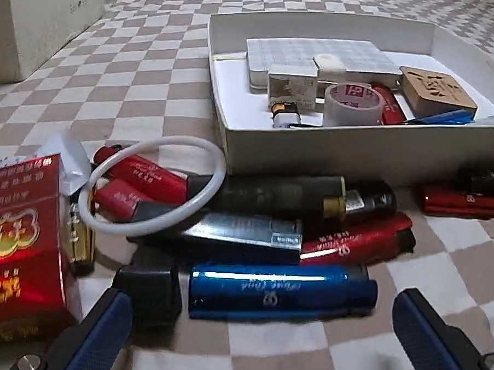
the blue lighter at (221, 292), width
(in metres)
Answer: 0.023 metres
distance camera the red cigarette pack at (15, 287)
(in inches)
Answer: 3.9 inches
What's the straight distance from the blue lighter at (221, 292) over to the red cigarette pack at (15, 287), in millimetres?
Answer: 84 millimetres
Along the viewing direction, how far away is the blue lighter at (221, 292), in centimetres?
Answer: 13.2 centimetres
